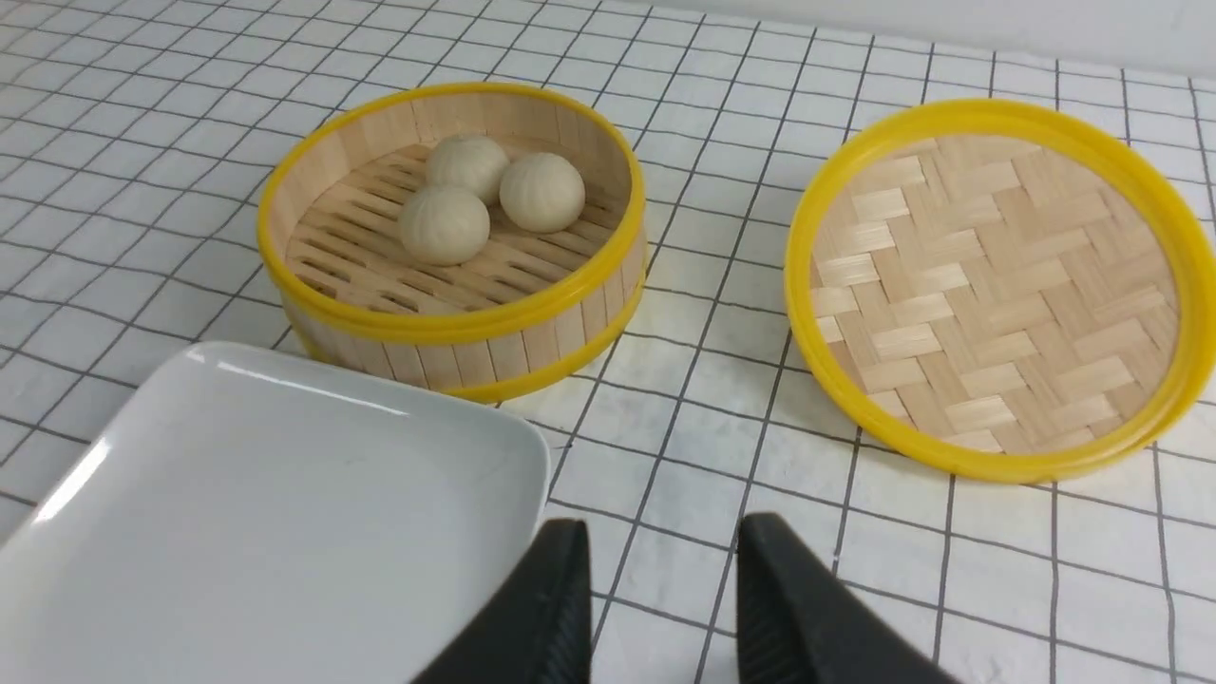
### What's the depth to the basket at column 479, row 329, in centimetres? Leave out the unit.
43

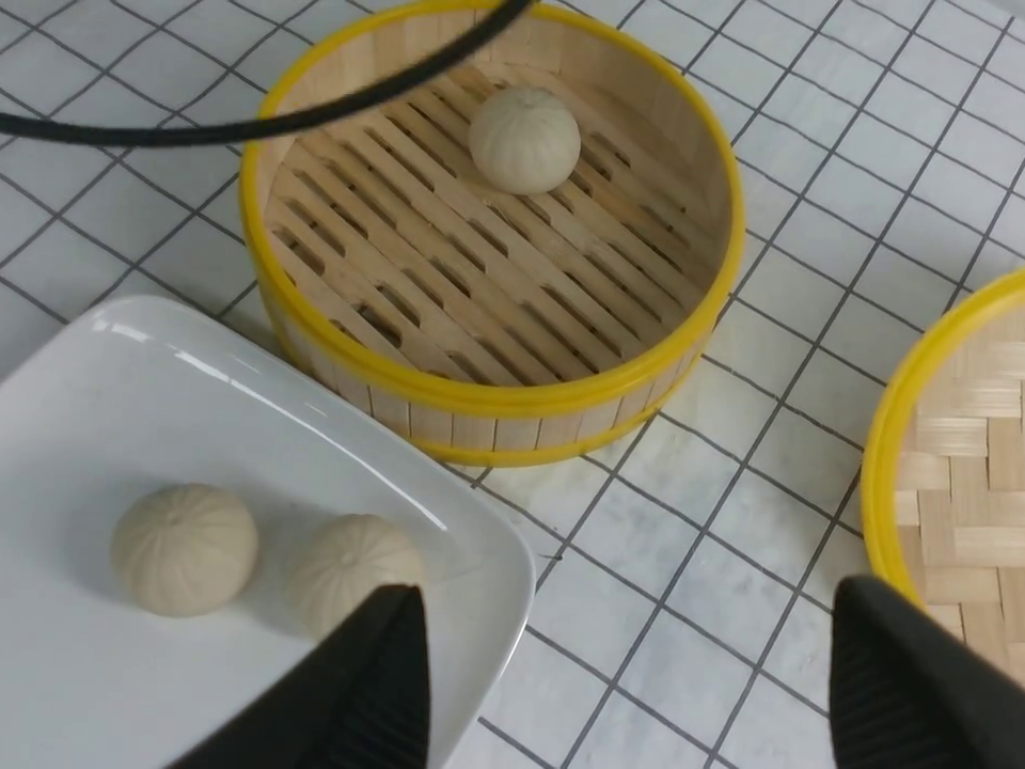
### What's the depth to the plate, in centimetres? Leave out the unit.
37

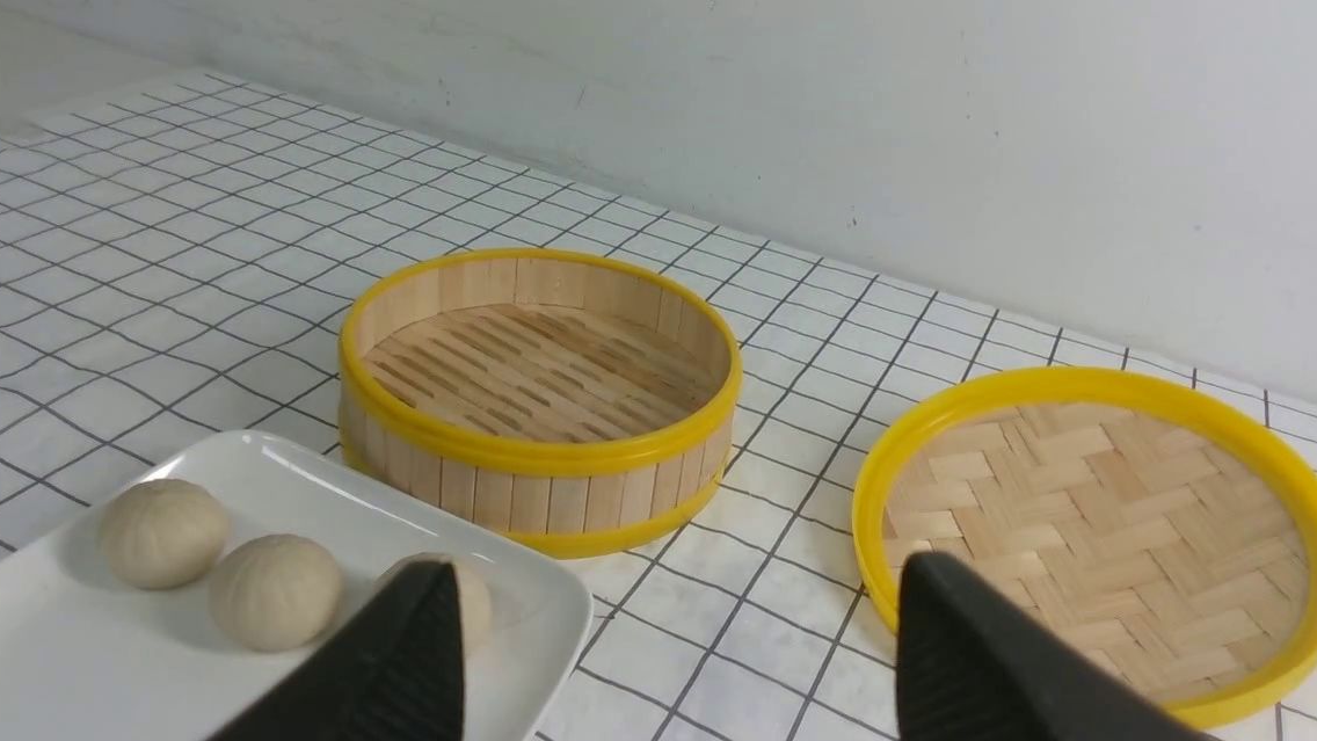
### What's the depth to the basket at column 544, row 367, in centimetres? Leave out the unit.
62

